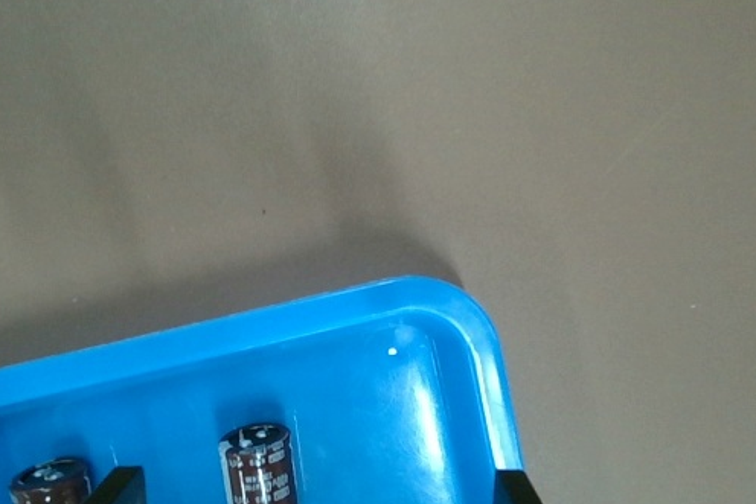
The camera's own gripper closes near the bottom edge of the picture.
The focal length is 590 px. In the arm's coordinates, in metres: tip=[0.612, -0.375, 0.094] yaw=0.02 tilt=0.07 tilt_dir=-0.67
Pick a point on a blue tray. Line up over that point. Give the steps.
Blue tray: pixel (444, 361)
Spot straight below the gripper: (321, 388)
Offset right in the picture ≈ 0.053 m
Offset up in the picture ≈ 0.014 m
Picture right, in the arm's axes = (cos(yaw), sin(yaw)) = (cos(0.02), sin(0.02)) = (1.000, 0.020)
Picture up, in the arm's axes = (-sin(yaw), cos(yaw)) = (-0.020, 1.000)
Move = offset right × picture right + offset up × picture up = 0.053 × (1.000, 0.020) + 0.014 × (-0.020, 1.000) = (0.053, 0.015) m
Target = tip + move = (0.612, -0.375) + (0.053, 0.015) = (0.665, -0.360) m
Length of the move = √(0.053² + 0.015²) = 0.055 m
Lined up before the move (within 0.02 m)? 0.055 ≥ 0.02, so no
